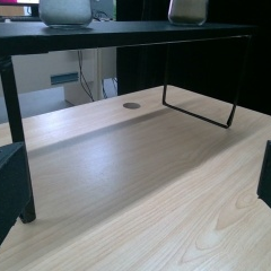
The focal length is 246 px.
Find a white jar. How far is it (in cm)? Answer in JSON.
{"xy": [64, 12], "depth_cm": 31.3}
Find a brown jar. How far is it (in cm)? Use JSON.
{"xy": [187, 11], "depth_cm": 46.4}
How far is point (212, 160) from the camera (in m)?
0.486
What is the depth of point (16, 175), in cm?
8.3
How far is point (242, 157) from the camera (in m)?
0.496
